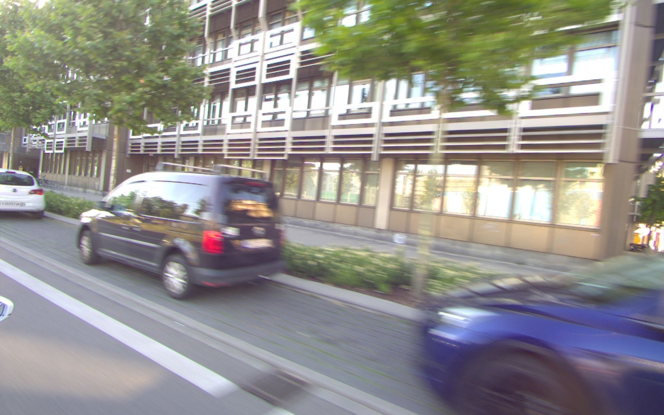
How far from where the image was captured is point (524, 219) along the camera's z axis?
11.8m

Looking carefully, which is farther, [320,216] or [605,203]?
[320,216]

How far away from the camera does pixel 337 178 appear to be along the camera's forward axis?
55.0ft

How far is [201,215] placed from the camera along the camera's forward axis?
4.65 m

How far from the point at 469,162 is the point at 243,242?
11228mm

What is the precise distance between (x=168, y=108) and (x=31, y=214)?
5019 mm

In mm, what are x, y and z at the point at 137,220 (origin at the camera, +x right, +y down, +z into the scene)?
(-3087, 55, 5364)

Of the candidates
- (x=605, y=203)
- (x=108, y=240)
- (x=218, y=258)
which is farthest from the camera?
(x=605, y=203)

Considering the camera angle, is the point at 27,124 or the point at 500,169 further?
the point at 27,124

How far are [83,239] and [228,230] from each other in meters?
3.66

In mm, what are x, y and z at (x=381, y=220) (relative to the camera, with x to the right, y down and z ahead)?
(2075, 155, 14828)

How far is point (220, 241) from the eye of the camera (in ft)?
15.4

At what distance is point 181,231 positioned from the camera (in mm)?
4846

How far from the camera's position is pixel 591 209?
10820 mm

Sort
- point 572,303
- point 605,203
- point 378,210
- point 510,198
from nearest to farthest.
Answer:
point 572,303 → point 605,203 → point 510,198 → point 378,210

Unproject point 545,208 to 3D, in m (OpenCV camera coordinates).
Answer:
(7.20, -0.29, 11.60)

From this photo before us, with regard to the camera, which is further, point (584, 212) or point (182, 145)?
point (182, 145)

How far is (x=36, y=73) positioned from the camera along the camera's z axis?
9.95 metres

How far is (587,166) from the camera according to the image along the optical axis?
36.1ft

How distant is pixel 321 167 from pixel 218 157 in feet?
27.4

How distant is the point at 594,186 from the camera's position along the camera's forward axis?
10.8 m

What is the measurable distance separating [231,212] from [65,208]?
1108 cm

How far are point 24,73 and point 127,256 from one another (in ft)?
27.8
